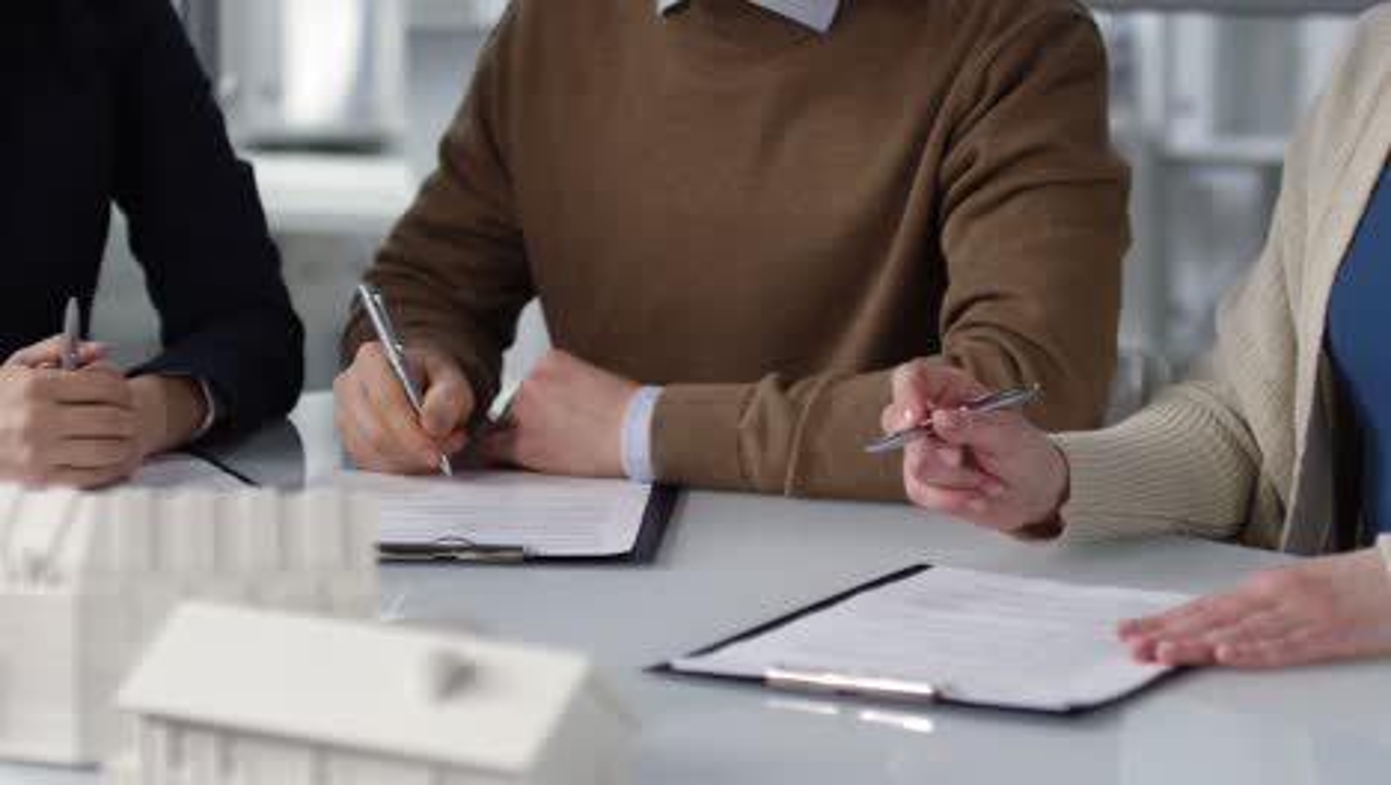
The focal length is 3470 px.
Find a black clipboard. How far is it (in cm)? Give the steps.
Location: (940, 697)
Edge pixels: (655, 667), (1178, 673)
Span in the image = √((1178 − 655)² + (673 − 667)²) = 523 px
Physical span ≈ 28.5 cm
Distance = focal length × physical span / span in the image = 3470 × 28.5 / 523 = 189.1 cm
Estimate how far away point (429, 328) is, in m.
2.625
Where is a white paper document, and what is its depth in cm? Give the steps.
Location: (964, 640)
Edge pixels: (673, 664), (1184, 599)
Span in the image = √((1184 − 673)² + (664 − 599)²) = 515 px
Physical span ≈ 27.8 cm
Distance = focal length × physical span / span in the image = 3470 × 27.8 / 515 = 187.3 cm
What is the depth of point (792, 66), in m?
2.550
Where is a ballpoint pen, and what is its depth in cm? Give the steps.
Location: (393, 352)
Edge pixels: (364, 283), (450, 474)
Span in the image = √((450 − 364)² + (474 − 283)²) = 209 px
Physical span ≈ 14.9 cm
Distance = focal length × physical span / span in the image = 3470 × 14.9 / 209 = 247.4 cm
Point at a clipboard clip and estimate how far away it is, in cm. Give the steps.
Location: (851, 685)
Edge pixels: (765, 676), (943, 694)
Span in the image = √((943 − 765)² + (694 − 676)²) = 179 px
Physical span ≈ 9.2 cm
Distance = focal length × physical span / span in the image = 3470 × 9.2 / 179 = 178.3 cm
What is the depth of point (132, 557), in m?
1.623
